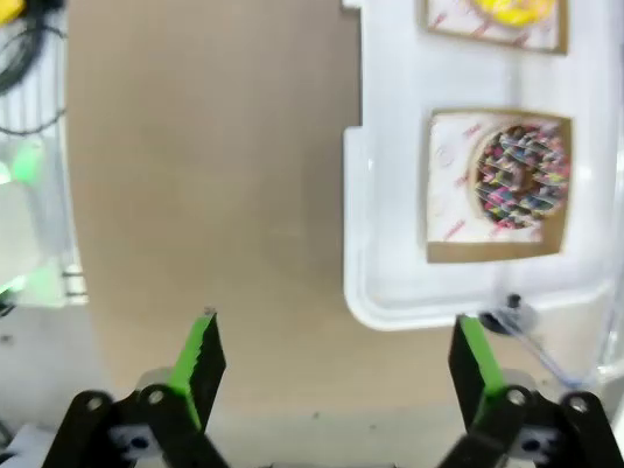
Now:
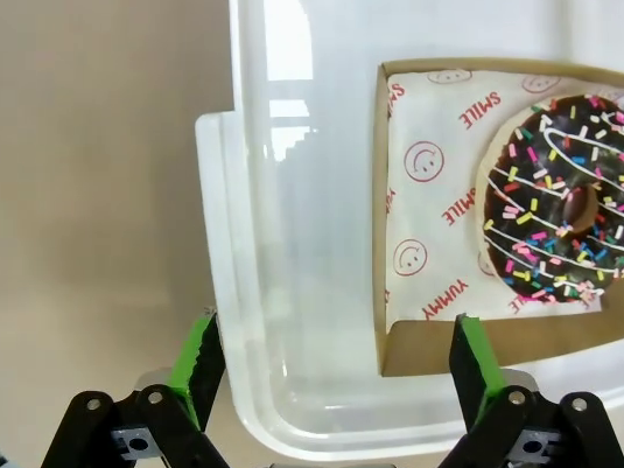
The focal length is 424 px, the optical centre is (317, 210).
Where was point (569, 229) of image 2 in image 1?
[515, 188]
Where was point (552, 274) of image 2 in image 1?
[507, 210]
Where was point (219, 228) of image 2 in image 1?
[352, 184]
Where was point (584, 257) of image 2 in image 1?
[524, 202]
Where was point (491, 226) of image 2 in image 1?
[477, 186]
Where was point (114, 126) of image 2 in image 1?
[283, 130]
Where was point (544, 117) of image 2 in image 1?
[501, 135]
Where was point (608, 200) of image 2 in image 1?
[534, 175]
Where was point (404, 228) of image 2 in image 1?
[435, 190]
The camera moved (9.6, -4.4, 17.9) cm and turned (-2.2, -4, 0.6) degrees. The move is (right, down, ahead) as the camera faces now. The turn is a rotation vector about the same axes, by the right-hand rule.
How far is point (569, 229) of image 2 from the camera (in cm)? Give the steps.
Same point in image 1: (515, 188)
Lens distortion: too large to triangulate
Depth by eye: about 16.2 cm
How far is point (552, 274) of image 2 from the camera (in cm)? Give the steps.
Same point in image 1: (507, 210)
Lens distortion: too large to triangulate
Depth by eye: about 16.6 cm
